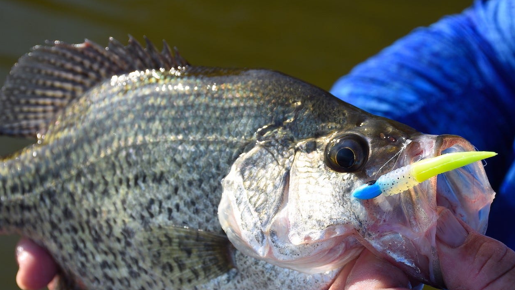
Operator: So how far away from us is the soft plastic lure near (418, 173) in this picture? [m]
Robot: Estimated at 0.259 m.
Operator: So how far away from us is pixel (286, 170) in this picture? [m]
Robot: Estimated at 0.307 m.
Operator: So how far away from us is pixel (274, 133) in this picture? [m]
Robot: Estimated at 0.316 m.
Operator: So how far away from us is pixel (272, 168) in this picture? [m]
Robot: Estimated at 0.309 m.
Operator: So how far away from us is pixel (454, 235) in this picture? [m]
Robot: Estimated at 0.267 m.
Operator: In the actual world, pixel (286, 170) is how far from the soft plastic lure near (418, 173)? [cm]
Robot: Around 6.3 cm, point to point.
